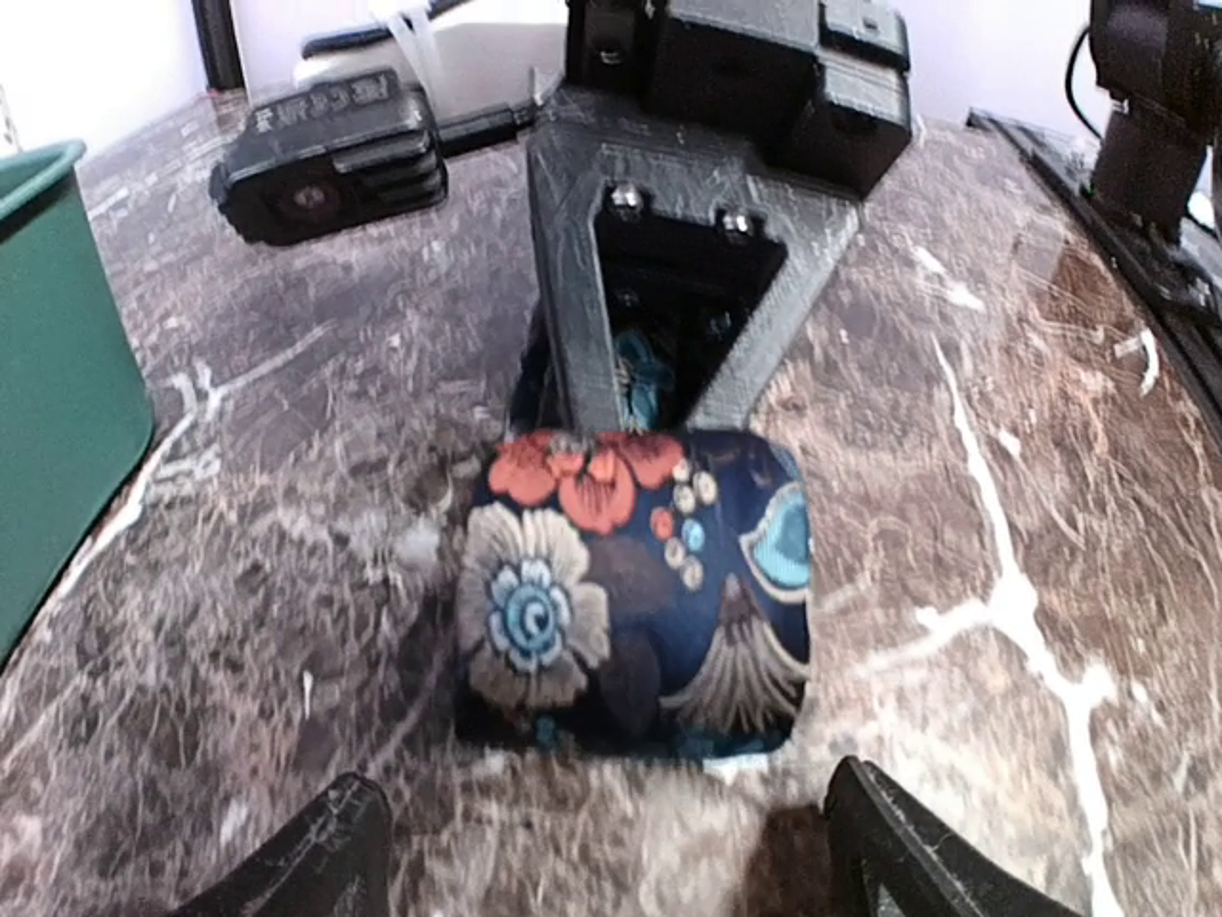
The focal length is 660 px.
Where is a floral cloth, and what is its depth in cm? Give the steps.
Location: (634, 583)
Edges: (459, 595), (808, 595)
Span in pixels = 808 - 459 = 349 px
Actual span ≈ 4.2 cm
Distance = focal length · actual span / span in pixels = 660 · 4.2 / 349 = 7.9 cm
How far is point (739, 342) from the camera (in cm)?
11.4
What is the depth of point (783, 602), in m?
0.07
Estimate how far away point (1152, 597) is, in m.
0.12
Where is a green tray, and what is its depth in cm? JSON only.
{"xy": [73, 400], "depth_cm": 12.1}
